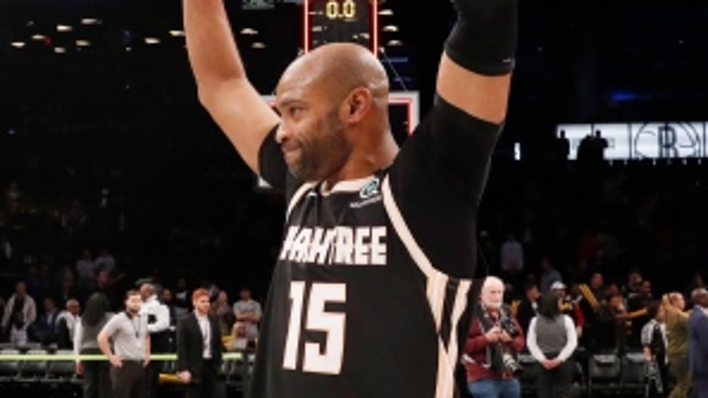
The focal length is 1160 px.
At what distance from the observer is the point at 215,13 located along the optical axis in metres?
2.87

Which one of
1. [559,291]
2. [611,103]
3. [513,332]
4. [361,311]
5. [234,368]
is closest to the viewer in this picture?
[361,311]

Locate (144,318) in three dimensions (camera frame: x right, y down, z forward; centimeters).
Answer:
(-267, 152, 1475)

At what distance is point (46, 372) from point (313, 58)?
1678 cm

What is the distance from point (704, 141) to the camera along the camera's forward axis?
90.6ft

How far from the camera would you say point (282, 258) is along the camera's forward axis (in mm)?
2511

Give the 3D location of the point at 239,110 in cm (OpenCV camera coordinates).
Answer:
(-28, -22, 283)

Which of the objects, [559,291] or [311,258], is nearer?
[311,258]

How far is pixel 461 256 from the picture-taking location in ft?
7.58

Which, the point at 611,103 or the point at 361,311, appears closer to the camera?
the point at 361,311

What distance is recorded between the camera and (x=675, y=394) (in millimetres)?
15978

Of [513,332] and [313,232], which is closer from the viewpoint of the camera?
[313,232]

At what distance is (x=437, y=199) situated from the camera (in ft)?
7.51

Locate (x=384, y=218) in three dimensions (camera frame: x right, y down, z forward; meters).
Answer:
(0.06, 0.04, 2.32)

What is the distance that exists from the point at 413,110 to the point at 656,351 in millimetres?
7688

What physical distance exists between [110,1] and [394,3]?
278 inches

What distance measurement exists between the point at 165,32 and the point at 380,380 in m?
29.8

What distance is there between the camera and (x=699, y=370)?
49.4 ft

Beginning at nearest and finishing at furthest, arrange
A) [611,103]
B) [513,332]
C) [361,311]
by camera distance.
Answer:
[361,311]
[513,332]
[611,103]

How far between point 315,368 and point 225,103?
85 cm

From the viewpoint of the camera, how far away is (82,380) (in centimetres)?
1774

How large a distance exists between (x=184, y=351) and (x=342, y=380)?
12.3 metres

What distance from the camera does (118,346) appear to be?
14.2 metres
